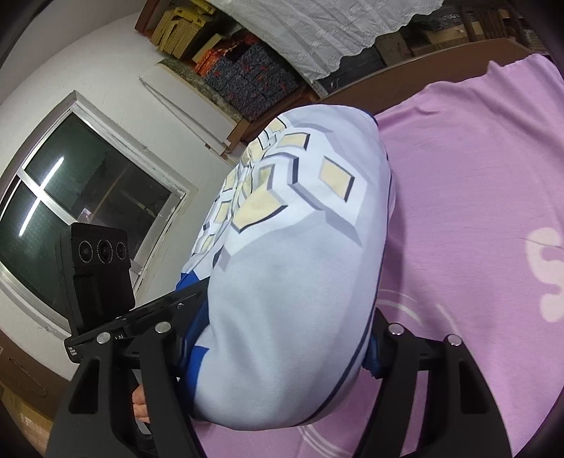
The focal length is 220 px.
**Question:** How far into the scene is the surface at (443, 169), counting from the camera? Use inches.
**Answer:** 6

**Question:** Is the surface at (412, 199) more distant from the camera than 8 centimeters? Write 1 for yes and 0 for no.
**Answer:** 1

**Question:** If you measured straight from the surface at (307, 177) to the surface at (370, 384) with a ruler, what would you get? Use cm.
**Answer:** 15

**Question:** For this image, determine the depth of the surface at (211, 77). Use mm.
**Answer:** 1184

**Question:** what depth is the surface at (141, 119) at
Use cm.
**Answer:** 100

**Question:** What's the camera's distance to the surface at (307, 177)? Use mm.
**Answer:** 96

